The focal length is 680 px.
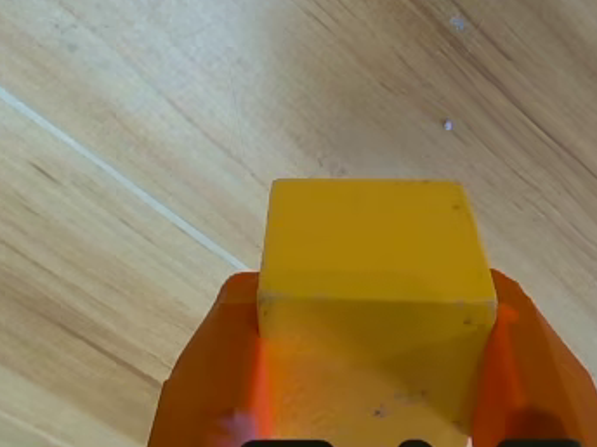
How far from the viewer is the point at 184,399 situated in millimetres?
106

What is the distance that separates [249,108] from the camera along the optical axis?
7.86 inches

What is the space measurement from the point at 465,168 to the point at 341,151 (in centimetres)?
3.9

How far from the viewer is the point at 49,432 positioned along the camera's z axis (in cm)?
26.3

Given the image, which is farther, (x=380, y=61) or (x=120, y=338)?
(x=120, y=338)

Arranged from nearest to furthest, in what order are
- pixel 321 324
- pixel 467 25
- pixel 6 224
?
pixel 321 324
pixel 467 25
pixel 6 224

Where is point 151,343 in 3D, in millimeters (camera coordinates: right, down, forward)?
(-52, 43, 242)

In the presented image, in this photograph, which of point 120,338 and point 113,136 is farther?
point 120,338

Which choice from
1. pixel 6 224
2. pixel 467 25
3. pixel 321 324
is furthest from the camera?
pixel 6 224

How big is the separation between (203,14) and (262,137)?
0.125 feet

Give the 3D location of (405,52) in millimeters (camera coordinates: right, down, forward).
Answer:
(30, -48, 191)

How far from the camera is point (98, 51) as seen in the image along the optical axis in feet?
0.63

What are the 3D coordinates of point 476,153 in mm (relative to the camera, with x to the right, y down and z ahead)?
(54, -21, 205)

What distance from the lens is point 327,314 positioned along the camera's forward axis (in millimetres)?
120

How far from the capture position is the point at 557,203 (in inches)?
8.36

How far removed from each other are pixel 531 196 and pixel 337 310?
116mm

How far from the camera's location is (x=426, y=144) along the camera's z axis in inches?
8.01

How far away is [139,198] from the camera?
21.4cm

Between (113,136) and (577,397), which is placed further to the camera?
(113,136)

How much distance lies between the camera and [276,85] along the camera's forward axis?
0.644ft

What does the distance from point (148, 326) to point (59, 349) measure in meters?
0.03

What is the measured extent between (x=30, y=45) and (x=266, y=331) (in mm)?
118

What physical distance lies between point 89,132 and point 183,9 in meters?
0.05
